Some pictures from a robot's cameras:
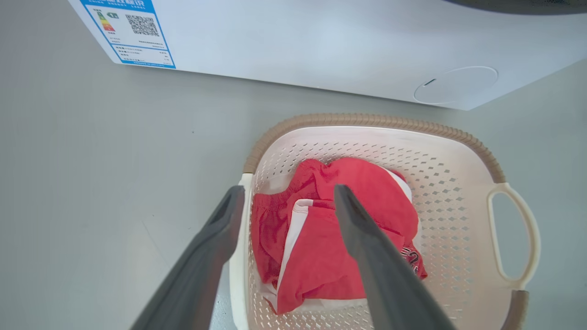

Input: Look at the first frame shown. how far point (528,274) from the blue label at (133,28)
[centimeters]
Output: 48.3
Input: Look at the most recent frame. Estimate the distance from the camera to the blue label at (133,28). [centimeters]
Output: 24.1
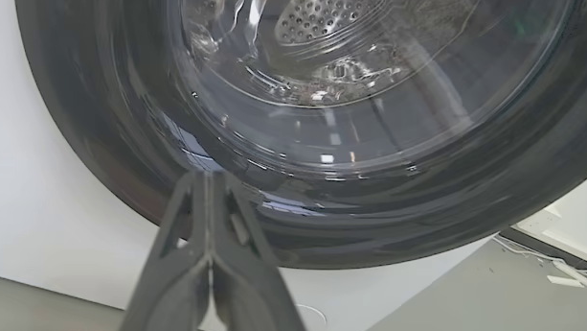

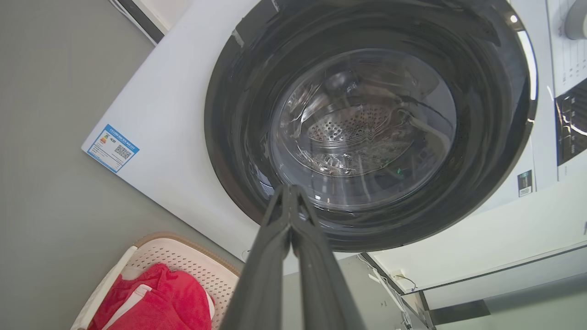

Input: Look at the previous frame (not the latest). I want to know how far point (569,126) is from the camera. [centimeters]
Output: 41.1
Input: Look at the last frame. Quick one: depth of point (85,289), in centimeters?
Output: 35.7
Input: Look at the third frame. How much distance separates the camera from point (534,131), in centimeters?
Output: 34.3
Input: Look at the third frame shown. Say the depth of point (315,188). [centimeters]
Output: 44.8
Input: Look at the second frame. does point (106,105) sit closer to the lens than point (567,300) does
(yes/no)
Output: Yes
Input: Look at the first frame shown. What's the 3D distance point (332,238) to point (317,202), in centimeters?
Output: 4.0
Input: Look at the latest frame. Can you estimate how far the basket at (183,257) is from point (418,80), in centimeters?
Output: 47.6
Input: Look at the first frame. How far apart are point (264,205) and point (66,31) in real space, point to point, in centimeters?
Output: 41.5
